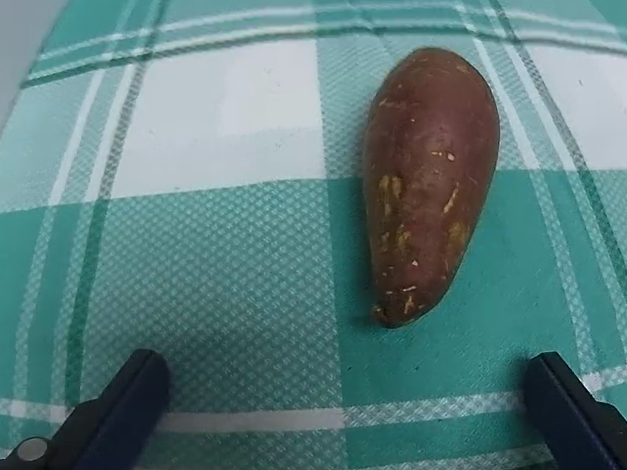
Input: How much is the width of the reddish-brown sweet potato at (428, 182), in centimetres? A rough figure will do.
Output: ~3 centimetres
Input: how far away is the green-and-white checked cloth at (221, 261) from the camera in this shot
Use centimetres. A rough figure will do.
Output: ~12 centimetres
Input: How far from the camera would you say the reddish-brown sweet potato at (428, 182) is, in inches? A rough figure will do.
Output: ~4 inches
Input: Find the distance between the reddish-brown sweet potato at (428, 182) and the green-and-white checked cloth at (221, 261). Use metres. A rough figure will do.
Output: ~0.06 metres
